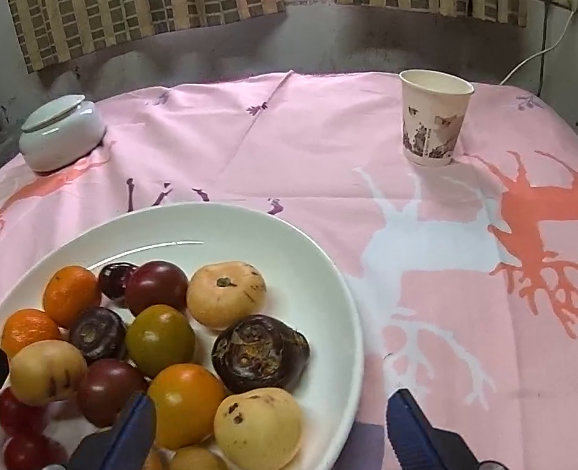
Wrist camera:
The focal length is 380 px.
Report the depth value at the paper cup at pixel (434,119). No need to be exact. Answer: 32 cm
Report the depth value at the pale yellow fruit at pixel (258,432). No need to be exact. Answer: 13 cm
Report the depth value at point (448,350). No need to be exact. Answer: 19 cm
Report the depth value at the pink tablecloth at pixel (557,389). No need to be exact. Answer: 16 cm
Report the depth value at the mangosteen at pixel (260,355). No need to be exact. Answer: 18 cm
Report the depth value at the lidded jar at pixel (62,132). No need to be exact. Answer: 46 cm
